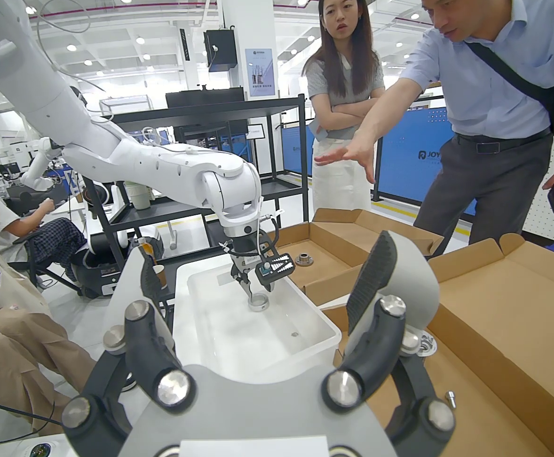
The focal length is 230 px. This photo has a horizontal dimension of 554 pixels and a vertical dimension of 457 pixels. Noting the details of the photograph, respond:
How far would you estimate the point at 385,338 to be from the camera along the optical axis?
0.070 m

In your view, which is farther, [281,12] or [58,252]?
[281,12]

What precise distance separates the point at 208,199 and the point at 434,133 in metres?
2.585

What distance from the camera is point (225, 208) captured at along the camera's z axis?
415 mm

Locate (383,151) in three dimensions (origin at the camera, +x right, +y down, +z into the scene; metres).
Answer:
(1.323, -0.950, 2.830)

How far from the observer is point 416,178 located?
2464 millimetres

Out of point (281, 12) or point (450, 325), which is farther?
point (281, 12)

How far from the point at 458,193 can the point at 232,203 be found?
854 mm

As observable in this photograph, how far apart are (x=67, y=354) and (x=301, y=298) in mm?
904

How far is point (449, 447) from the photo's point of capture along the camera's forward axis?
25.3 centimetres

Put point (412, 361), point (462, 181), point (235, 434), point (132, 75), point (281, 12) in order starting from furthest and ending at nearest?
point (132, 75) > point (281, 12) > point (462, 181) > point (412, 361) > point (235, 434)

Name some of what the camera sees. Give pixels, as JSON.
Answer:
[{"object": "ring", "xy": [259, 302]}]

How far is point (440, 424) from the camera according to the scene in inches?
2.40

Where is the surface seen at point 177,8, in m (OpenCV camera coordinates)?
(-1.497, -3.295, 3.016)

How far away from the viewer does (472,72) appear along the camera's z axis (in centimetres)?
58.6

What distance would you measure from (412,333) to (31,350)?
108.9cm

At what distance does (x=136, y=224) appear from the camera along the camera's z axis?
79.5cm

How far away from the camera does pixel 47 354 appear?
69.6 centimetres
